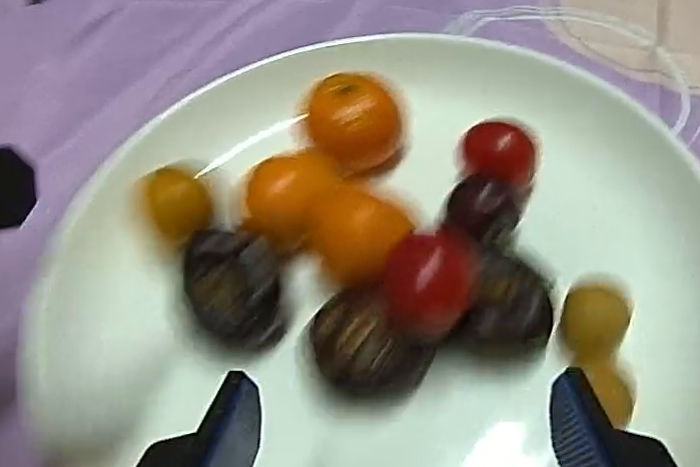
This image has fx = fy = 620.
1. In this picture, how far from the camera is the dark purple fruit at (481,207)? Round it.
22 centimeters.
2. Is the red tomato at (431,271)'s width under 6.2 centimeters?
Yes.
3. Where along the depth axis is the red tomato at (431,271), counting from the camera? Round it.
18 centimeters.
